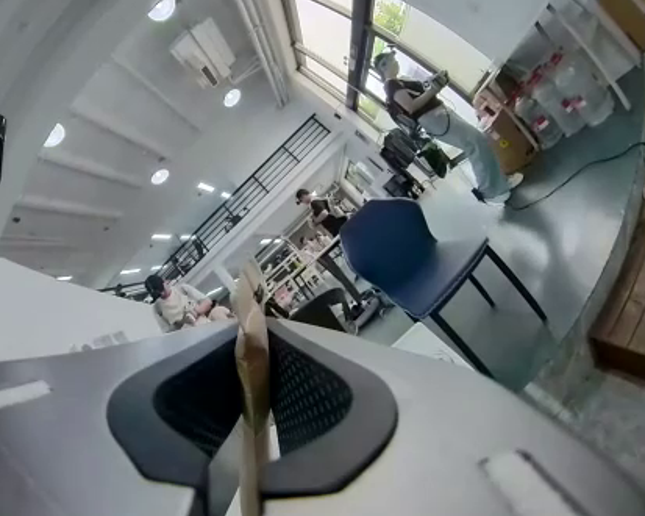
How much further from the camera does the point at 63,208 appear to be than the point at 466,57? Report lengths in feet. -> 5.7
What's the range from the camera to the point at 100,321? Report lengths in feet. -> 10.0
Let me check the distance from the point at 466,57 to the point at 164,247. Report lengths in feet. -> 29.1
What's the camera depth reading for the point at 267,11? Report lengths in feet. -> 9.6
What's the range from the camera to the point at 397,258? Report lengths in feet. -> 3.8
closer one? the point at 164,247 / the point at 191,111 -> point at 191,111
